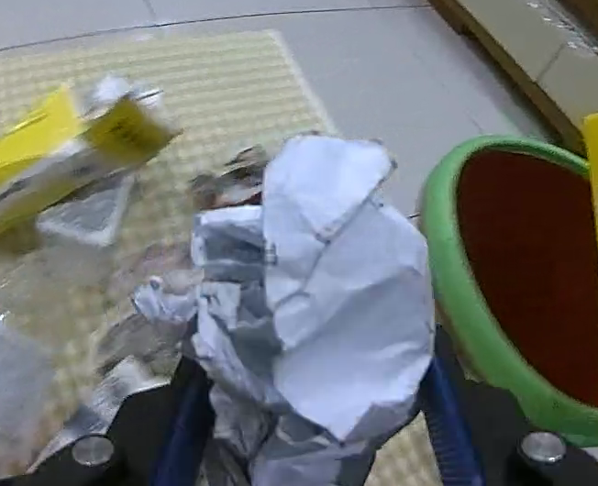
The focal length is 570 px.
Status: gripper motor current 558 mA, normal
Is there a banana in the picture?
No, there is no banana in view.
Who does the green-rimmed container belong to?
I can't tell from the photo who owns it.
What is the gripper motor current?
558 mA
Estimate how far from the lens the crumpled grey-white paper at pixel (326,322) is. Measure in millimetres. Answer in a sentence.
The estimated depth of the crumpled grey-white paper at pixel (326,322) from the camera is 95 mm.
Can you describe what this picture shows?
A gripper with dark jaws holds a crumpled piece of pale paper above a checked mat scattered with litter, with a green-rimmed container on the right and a tiled floor behind.
